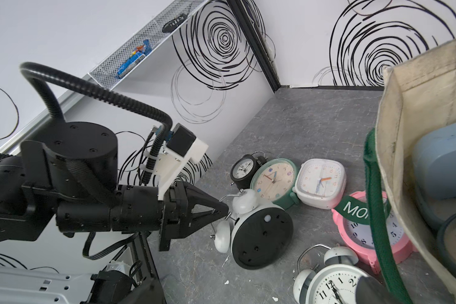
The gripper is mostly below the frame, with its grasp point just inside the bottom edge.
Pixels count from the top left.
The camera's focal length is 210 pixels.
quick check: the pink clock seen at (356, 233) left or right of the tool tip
right
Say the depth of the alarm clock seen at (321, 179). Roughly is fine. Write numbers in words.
four hundred twenty millimetres
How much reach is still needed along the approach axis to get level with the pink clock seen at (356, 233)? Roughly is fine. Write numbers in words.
one hundred ninety-five millimetres
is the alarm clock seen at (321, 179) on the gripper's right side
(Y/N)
Y
